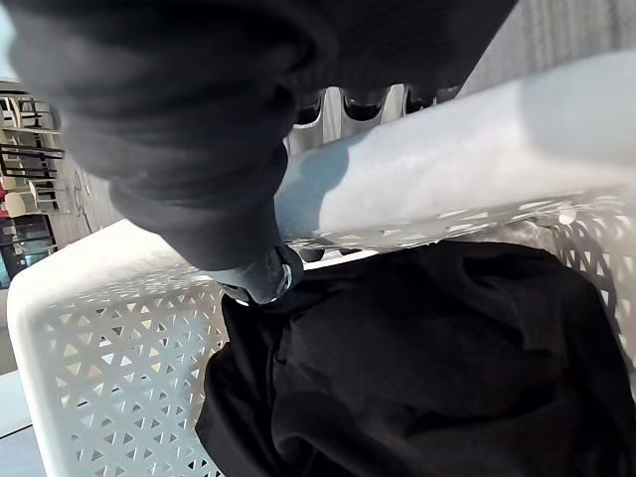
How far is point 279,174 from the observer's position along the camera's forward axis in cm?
6.0

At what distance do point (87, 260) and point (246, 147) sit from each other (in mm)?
104

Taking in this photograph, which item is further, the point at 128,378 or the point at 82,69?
the point at 128,378

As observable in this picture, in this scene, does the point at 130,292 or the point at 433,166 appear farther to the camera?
the point at 130,292

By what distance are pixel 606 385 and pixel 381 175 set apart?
0.428 feet

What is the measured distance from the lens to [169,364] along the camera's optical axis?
0.213m

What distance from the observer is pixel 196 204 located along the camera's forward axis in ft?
0.176

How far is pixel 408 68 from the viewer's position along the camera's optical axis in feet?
0.207

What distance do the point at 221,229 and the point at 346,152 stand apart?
3.3 cm

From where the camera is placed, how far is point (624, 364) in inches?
4.27

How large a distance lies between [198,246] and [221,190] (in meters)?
0.016

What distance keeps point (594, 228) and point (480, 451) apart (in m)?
0.096

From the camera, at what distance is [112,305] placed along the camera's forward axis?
187mm

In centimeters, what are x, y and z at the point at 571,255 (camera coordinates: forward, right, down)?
(14.1, 12.5, 0.4)

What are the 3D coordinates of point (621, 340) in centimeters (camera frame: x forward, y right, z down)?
(10.7, 11.5, 3.4)

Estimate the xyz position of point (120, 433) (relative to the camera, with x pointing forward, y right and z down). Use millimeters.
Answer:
(184, -118, 116)

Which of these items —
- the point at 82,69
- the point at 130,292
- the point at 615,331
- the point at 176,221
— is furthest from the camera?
the point at 130,292

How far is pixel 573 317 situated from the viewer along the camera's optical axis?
0.389 ft

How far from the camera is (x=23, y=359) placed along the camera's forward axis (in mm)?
154

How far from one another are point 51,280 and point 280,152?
14.1cm

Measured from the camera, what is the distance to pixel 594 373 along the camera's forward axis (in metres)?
0.114

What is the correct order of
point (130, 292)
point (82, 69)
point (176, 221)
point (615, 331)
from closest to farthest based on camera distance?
point (82, 69) < point (176, 221) < point (615, 331) < point (130, 292)

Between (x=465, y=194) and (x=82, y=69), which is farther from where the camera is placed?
(x=465, y=194)
